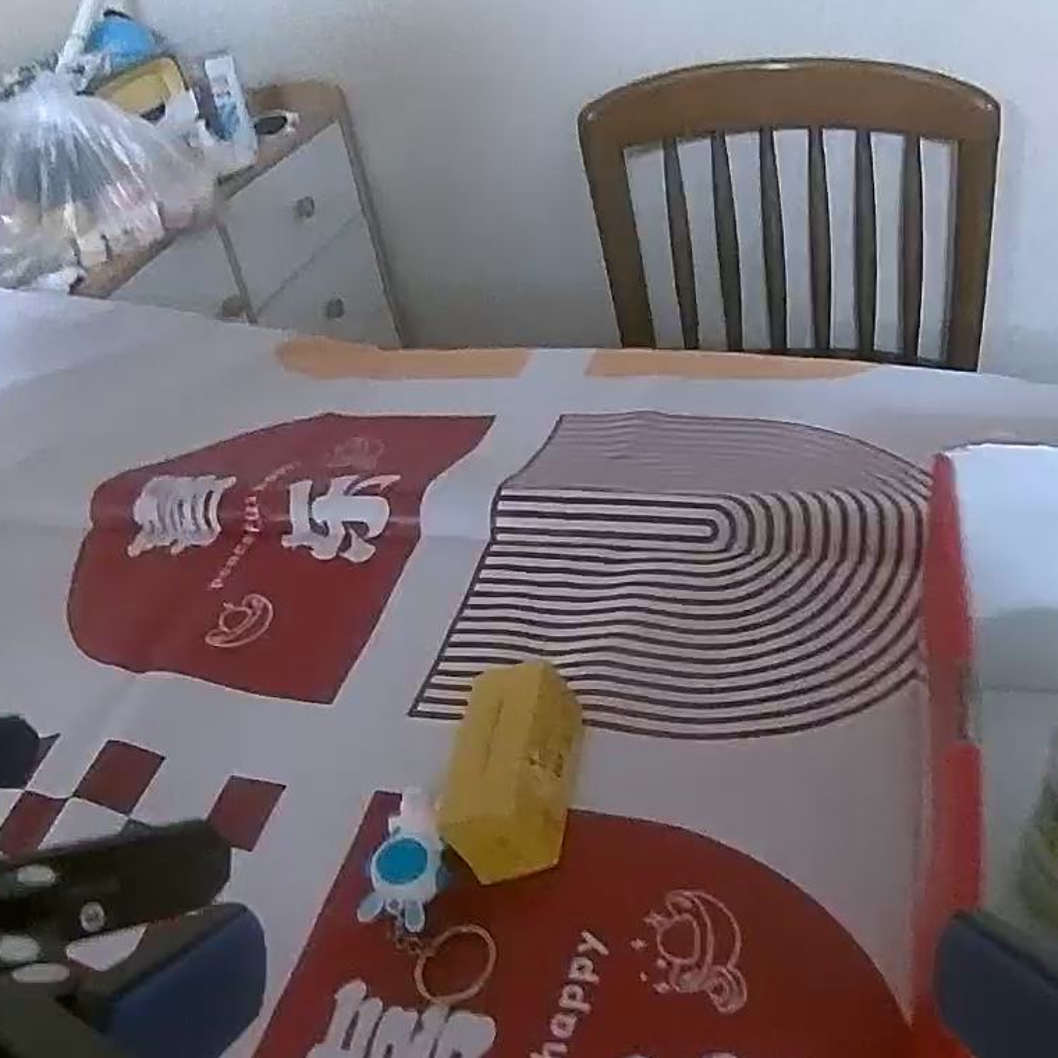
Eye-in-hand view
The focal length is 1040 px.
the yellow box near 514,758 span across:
4.3 centimetres
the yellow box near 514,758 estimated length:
7.9 centimetres
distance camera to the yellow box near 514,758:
34.5 centimetres
